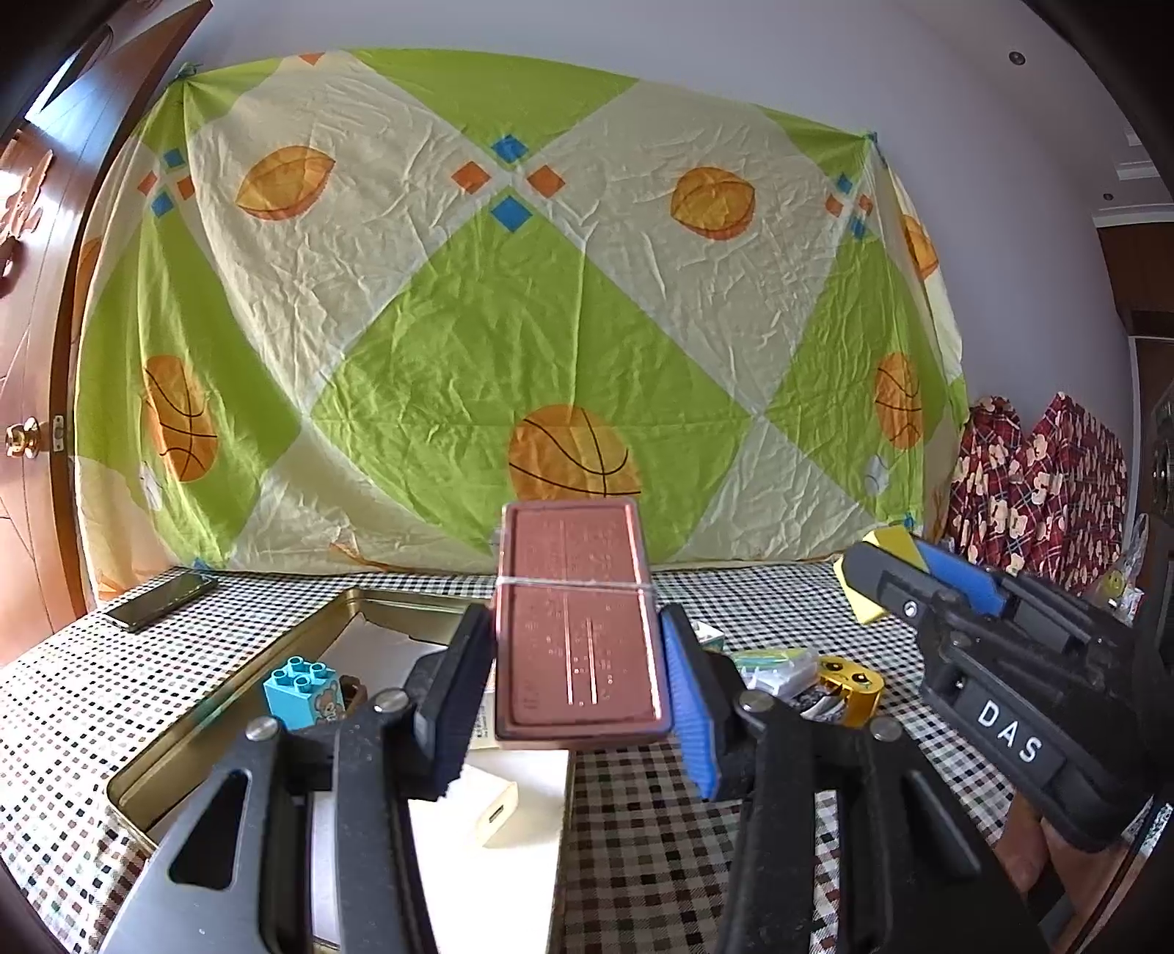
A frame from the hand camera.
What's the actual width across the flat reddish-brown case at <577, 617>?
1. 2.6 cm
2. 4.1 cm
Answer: 2. 4.1 cm
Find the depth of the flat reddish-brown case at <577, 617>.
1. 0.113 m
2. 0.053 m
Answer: 1. 0.113 m
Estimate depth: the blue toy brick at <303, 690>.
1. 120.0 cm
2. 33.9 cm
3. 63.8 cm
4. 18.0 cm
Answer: 4. 18.0 cm
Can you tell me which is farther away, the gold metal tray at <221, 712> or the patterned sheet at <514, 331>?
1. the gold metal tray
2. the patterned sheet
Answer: 2. the patterned sheet
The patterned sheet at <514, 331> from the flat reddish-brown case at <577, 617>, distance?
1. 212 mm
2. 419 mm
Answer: 2. 419 mm
